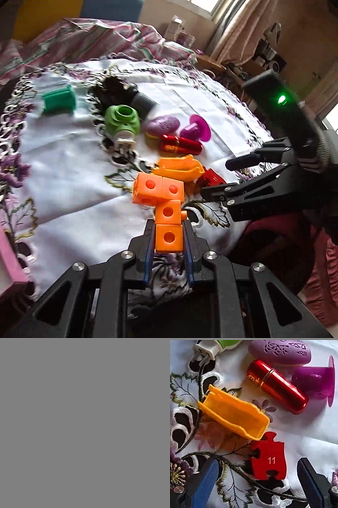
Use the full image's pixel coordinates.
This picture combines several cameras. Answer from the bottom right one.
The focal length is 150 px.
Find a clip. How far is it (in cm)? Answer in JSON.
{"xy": [236, 416], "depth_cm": 14.2}
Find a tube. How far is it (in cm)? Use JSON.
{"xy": [276, 385], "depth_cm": 14.3}
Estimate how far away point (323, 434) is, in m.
0.158
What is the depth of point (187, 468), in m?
0.140
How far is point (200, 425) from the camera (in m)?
0.148
